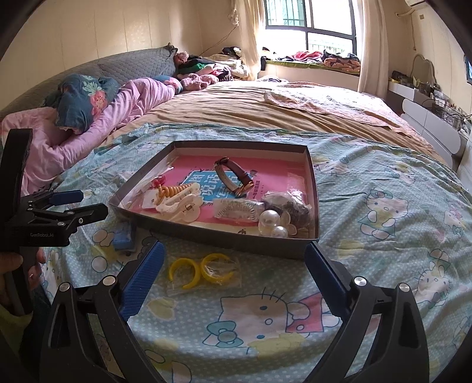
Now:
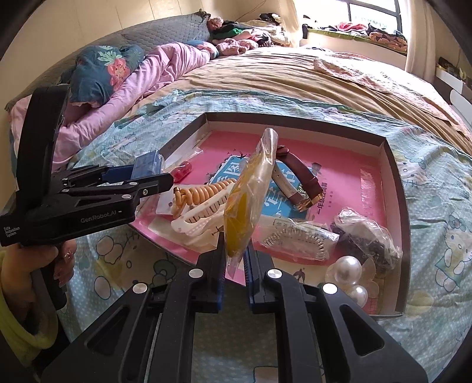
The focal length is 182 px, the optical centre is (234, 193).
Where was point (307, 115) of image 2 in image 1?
[251, 139]
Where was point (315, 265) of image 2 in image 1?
[252, 226]
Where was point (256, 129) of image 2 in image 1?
[213, 152]
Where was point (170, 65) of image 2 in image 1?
[140, 99]
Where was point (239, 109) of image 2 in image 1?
[199, 138]
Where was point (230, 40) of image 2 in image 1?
[194, 75]
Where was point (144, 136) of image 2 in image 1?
[123, 161]
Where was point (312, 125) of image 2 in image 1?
[254, 145]
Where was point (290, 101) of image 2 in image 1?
[239, 130]
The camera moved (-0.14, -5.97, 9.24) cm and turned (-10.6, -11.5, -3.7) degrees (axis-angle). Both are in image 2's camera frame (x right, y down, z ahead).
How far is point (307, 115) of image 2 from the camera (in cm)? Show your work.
Same point in image 1: (251, 139)
Lens distortion: too large to triangulate
Estimated depth ≈ 30.5 cm
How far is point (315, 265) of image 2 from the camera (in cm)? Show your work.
Same point in image 1: (252, 226)
Lens distortion: too large to triangulate
Estimated depth ≈ 13.8 cm
